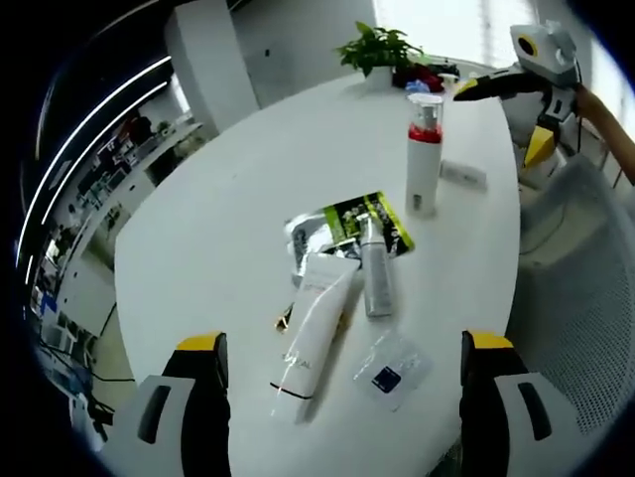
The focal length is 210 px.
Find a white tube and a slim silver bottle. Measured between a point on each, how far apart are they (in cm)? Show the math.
White tube: at (320, 298), depth ≈ 20.7 cm
Slim silver bottle: at (378, 287), depth ≈ 20.4 cm
Offset in the image plane ≈ 5.9 cm
Depth offset = 20.7 - 20.4 = 0.3 cm
Straight-line distance = √(offset in the image plane² + depth offset²) = √(5.9² + 0.3²) = 5.9 cm
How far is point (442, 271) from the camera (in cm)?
22.9
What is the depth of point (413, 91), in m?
0.63
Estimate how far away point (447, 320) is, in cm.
19.3
